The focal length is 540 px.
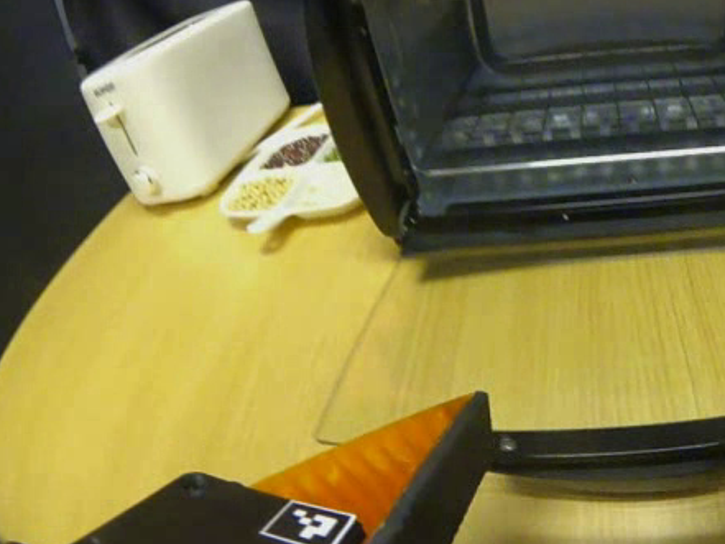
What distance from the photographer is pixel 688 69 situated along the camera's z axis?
0.306 m

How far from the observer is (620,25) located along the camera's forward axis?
13.94 inches

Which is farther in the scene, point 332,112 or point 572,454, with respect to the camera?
point 332,112

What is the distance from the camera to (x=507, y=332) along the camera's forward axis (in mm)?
253

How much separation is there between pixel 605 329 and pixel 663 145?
0.416 ft

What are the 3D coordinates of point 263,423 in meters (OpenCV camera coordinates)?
(-0.060, 0.089, 0.272)

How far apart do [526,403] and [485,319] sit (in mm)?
60

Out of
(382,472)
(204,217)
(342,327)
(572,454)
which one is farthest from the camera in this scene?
(204,217)

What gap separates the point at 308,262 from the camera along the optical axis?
0.359m

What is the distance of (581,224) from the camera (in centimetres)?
25.3

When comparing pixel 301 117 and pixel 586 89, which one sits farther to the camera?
pixel 301 117

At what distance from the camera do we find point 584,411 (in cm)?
20.4

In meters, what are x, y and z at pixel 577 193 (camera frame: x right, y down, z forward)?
(0.111, -0.046, 0.253)

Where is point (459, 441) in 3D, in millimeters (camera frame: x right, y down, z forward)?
(21, 51, 133)

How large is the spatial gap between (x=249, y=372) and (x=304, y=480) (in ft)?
0.635

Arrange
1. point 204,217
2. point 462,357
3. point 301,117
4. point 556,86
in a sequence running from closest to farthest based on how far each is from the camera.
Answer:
1. point 462,357
2. point 556,86
3. point 204,217
4. point 301,117

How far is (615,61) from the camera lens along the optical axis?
13.72 inches

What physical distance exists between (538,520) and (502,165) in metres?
0.206

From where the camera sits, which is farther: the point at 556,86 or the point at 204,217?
the point at 204,217

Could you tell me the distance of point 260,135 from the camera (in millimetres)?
528

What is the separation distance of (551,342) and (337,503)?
165mm

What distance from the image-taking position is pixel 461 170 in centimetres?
28.8

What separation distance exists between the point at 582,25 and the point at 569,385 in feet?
1.135
